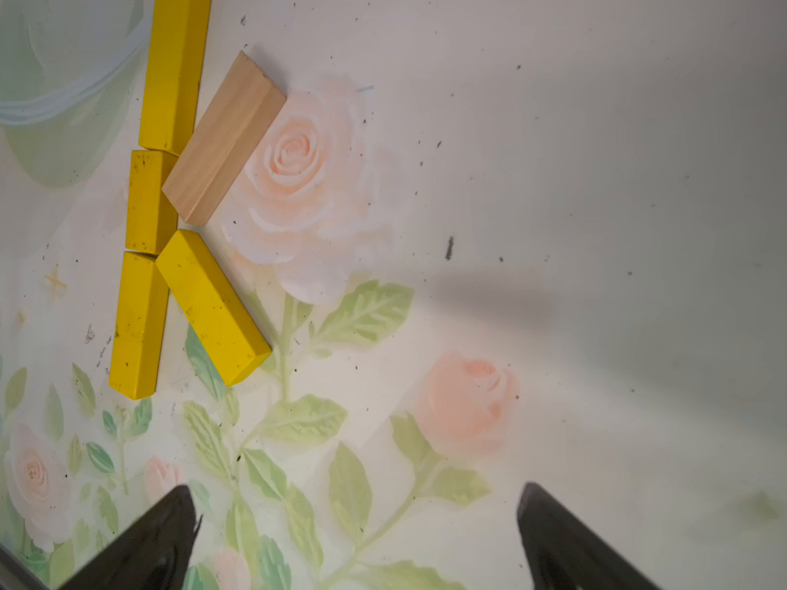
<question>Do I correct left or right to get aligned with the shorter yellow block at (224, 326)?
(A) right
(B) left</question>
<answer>(B)</answer>
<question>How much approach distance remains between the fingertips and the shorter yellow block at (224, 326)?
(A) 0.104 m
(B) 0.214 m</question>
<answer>(A)</answer>
